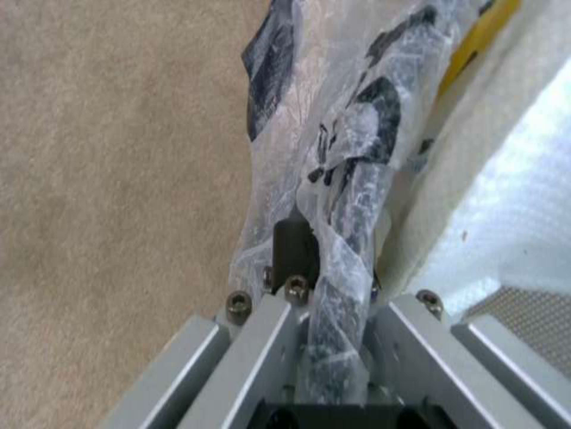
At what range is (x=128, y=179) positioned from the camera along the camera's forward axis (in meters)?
0.372

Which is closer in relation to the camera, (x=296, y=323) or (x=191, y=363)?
(x=191, y=363)

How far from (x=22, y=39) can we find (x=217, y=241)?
32.5cm

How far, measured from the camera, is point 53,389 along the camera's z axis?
0.331 m

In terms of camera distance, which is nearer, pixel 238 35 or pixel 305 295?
pixel 305 295

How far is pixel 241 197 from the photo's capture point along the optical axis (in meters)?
0.398

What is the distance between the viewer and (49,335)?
1.105ft

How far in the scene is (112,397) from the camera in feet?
1.125

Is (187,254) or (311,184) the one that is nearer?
(311,184)

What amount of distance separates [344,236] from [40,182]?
413 mm

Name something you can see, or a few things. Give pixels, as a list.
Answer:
- clear bag (333, 149)

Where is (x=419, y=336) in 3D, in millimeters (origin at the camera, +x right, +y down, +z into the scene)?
(36, 24, 78)

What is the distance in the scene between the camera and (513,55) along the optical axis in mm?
87

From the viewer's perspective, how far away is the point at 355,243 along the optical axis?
0.327 feet

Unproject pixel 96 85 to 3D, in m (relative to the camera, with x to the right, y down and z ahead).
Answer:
(-0.252, -0.132, 0.381)

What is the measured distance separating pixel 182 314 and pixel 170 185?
0.126 metres

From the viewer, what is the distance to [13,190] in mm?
347

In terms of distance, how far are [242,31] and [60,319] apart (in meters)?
0.371
